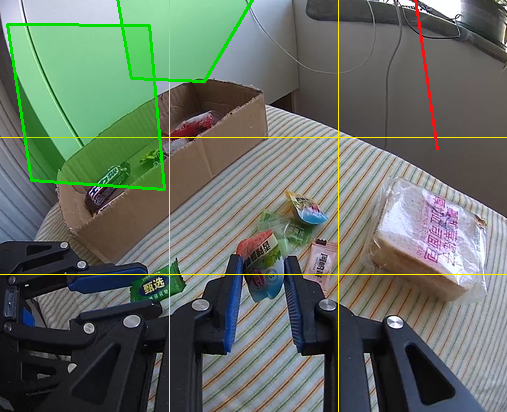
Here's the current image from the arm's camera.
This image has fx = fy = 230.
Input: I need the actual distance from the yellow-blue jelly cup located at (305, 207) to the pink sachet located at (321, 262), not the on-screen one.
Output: A straight line from the yellow-blue jelly cup located at (305, 207) to the pink sachet located at (321, 262) would be 4.6cm long.
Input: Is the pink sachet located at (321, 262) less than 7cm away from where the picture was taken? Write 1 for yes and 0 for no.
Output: 0
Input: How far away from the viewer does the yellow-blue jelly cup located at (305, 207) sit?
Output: The yellow-blue jelly cup located at (305, 207) sits 17.9cm from the camera.
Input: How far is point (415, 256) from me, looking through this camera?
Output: Measured from the camera, point (415, 256) is 12.2cm away.
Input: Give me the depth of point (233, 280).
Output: Point (233, 280) lies at roughly 9.5cm from the camera.
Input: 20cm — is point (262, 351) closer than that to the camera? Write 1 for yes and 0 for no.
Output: 1
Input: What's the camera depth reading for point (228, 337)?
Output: Point (228, 337) has a depth from the camera of 7.0cm.
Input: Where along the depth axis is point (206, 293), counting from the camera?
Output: From where the picture was taken, point (206, 293) is about 8.8cm away.
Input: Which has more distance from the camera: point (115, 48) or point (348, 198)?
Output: Depth comparison of point (348, 198) and point (115, 48): the farther is point (115, 48).
